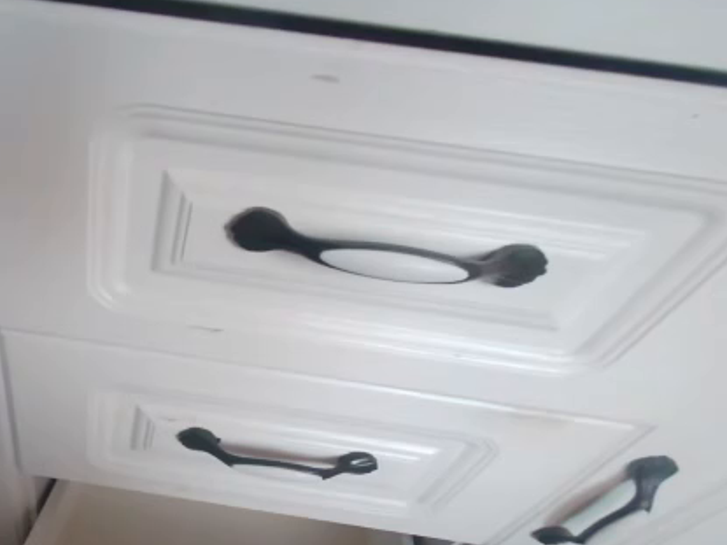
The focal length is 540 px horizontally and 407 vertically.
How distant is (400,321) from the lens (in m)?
0.295

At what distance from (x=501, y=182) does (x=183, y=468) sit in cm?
31.4

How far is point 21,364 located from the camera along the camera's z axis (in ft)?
0.984

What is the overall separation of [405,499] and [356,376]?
0.177 meters

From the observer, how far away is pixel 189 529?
52.1 cm

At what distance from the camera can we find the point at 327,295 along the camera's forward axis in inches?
10.92

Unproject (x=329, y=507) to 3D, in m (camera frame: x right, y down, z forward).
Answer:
(-0.019, 0.247, 0.413)

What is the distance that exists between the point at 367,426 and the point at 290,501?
12.8 centimetres

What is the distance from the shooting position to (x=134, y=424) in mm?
342

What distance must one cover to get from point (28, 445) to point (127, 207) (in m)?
0.273

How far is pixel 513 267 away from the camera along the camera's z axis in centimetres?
26.6

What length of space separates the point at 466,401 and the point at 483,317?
0.281 feet

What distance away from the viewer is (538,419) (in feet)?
1.192

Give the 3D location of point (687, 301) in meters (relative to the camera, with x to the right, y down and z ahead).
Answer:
(0.140, 0.022, 0.306)

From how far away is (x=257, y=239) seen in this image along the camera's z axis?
248 millimetres

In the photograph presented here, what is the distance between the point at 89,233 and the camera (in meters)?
0.247

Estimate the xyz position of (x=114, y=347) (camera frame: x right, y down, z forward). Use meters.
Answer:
(-0.141, 0.053, 0.293)
